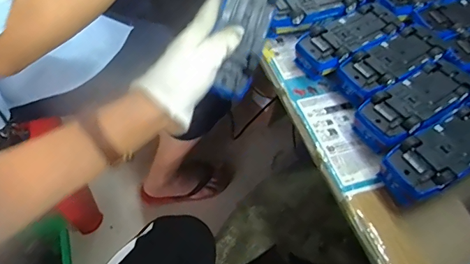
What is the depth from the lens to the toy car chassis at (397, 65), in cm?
45.1
